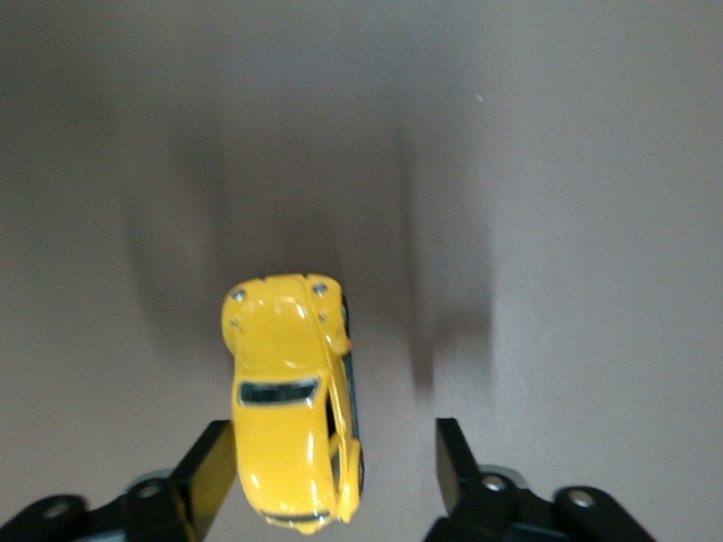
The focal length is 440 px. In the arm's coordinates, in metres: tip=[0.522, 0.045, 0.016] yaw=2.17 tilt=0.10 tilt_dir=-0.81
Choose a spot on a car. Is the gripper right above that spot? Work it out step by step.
Car: at (293, 395)
Spot straight below the gripper: (335, 431)
Offset right in the picture ≈ -0.010 m
Offset up in the picture ≈ 0.023 m
Picture right, in the arm's axes = (cos(yaw), sin(yaw)) = (cos(2.17), sin(2.17)) = (-0.564, 0.826)
Picture up, in the arm's axes = (-sin(yaw), cos(yaw)) = (-0.826, -0.564)
Move = offset right × picture right + offset up × picture up = -0.010 × (-0.564, 0.826) + 0.023 × (-0.826, -0.564) = (-0.013, -0.021) m
New position = tip + move = (0.522, 0.045) + (-0.013, -0.021) = (0.509, 0.024) m
Distance to move = √((-0.013)² + (-0.021)²) = 0.025 m
Lined up (within 0.02 m)? 0.025 ≥ 0.02, so no
